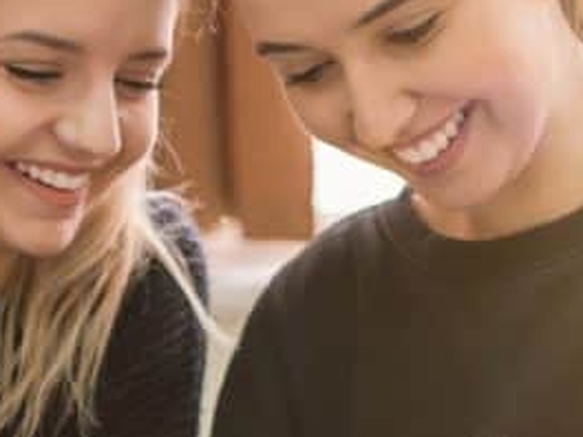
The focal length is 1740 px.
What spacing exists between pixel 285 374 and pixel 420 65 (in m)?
0.30

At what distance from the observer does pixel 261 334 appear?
1.29 meters

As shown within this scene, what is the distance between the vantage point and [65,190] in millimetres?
1328

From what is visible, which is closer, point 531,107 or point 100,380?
point 531,107

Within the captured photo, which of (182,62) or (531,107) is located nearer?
(531,107)

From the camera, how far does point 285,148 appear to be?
6.67ft

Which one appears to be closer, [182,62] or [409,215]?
[409,215]

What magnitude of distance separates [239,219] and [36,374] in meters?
0.70

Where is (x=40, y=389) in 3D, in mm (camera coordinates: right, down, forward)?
(-200, 137, 1381)

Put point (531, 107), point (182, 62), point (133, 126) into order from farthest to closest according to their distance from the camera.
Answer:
1. point (182, 62)
2. point (133, 126)
3. point (531, 107)

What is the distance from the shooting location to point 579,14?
125cm

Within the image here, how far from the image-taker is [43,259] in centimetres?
146

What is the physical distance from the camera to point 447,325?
1209 millimetres

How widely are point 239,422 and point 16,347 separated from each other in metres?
0.25

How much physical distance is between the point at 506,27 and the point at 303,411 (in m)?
0.33

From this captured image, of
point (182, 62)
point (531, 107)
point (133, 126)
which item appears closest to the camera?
point (531, 107)

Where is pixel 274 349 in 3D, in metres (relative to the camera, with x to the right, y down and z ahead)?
(-0.01, 0.10, 1.28)

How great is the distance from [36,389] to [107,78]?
0.27 metres

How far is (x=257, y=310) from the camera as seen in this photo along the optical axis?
1.31 meters

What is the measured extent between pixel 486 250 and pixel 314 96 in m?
0.18

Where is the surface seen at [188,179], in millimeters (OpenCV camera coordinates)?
(-122, -46, 2055)

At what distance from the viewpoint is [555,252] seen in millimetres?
1180

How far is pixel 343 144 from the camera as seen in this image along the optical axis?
3.72 feet
